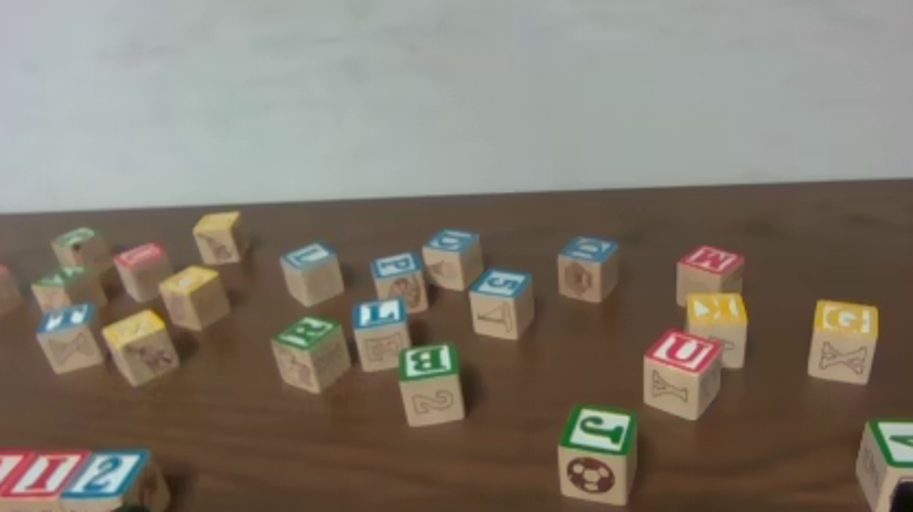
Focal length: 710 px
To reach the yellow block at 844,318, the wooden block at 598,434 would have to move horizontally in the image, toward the right.
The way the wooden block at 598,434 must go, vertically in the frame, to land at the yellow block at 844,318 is up.
